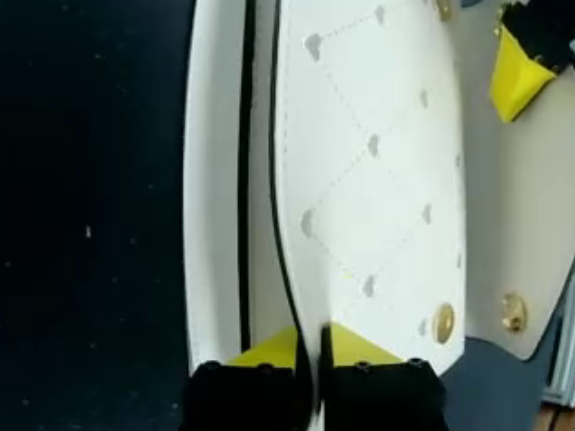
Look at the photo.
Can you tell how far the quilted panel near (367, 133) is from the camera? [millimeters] about 119 mm
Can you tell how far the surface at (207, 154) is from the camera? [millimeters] about 138 mm
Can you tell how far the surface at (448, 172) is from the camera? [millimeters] about 165 mm
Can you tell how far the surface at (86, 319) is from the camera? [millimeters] about 114 mm
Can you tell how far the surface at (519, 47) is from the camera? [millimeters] about 128 mm
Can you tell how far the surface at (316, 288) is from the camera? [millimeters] about 106 mm
